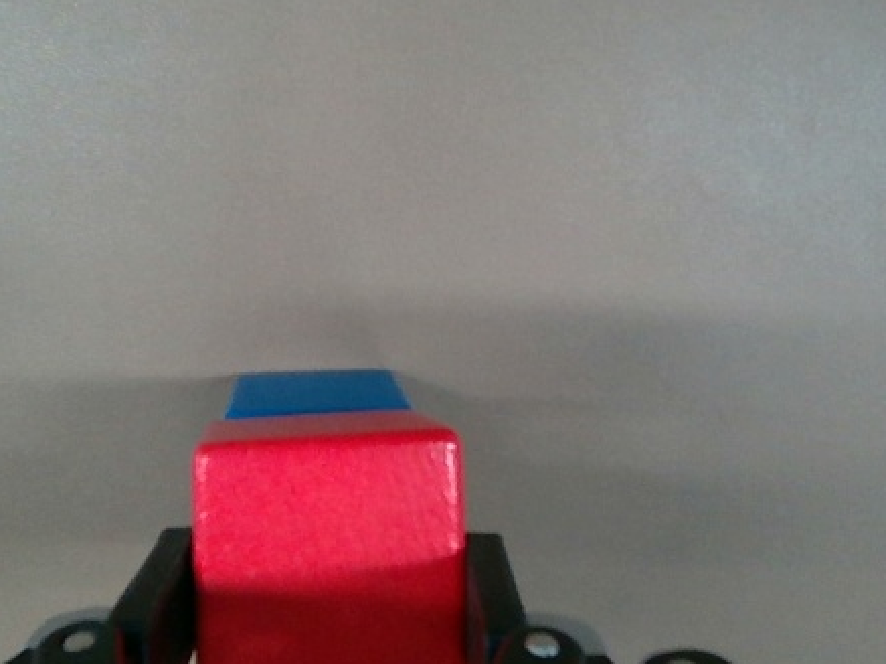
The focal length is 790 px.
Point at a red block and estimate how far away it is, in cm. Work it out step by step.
Location: (328, 529)
Opposite edges: (196, 568), (463, 559)
Apparent size = √((463 - 196)² + (568 - 559)²) = 267 px
Real size ≈ 4.9 cm
Depth = focal length × real size / apparent size = 790 × 4.9 / 267 = 14.5 cm
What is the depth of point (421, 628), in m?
0.144
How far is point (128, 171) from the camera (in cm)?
23.7
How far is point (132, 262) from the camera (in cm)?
24.0
